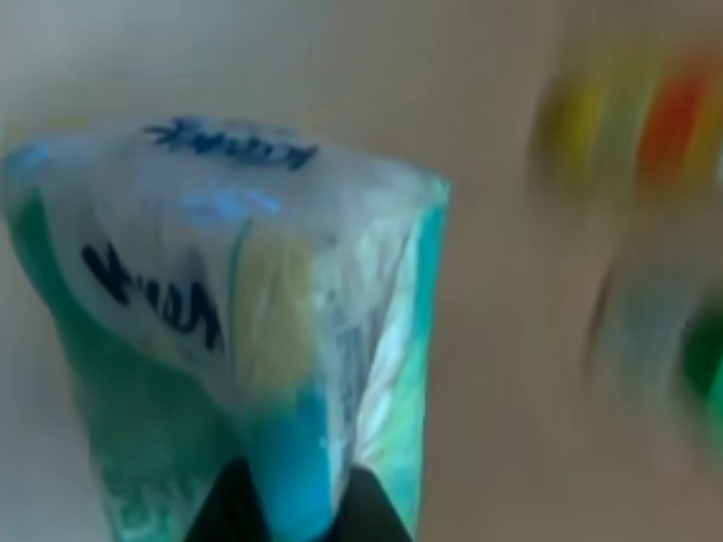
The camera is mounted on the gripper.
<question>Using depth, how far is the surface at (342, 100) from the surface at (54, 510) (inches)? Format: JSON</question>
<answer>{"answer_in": 7.9}</answer>
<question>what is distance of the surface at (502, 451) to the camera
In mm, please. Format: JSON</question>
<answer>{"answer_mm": 386}</answer>
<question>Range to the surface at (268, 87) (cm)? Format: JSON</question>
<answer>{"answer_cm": 31.9}</answer>
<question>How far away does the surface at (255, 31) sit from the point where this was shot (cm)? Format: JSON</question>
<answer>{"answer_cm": 31.3}</answer>
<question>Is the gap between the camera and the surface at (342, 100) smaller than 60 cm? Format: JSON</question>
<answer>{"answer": true}</answer>
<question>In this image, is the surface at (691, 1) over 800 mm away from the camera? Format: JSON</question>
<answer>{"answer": false}</answer>
